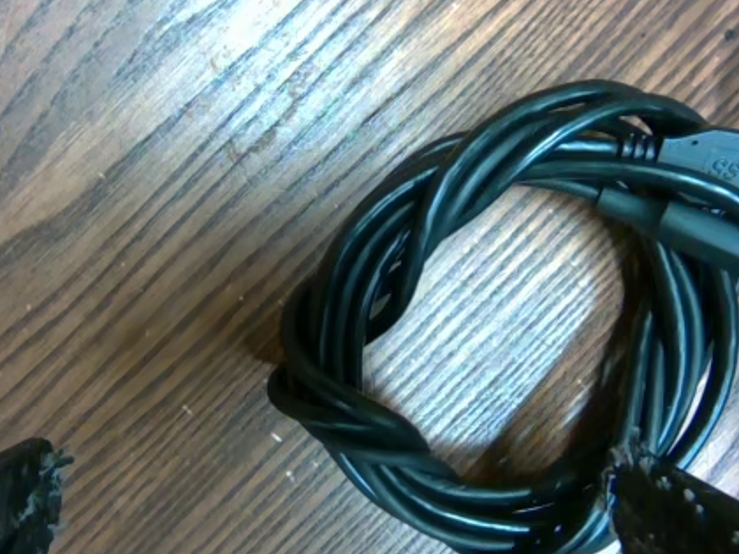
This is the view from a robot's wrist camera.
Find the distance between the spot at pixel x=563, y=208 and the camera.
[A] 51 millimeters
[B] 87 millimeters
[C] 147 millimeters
C
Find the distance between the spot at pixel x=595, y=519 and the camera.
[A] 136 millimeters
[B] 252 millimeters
A
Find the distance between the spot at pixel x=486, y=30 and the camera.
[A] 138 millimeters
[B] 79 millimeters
A
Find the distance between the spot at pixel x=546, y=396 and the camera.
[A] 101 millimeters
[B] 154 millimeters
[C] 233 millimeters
B
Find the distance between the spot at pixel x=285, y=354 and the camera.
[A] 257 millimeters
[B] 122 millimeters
B
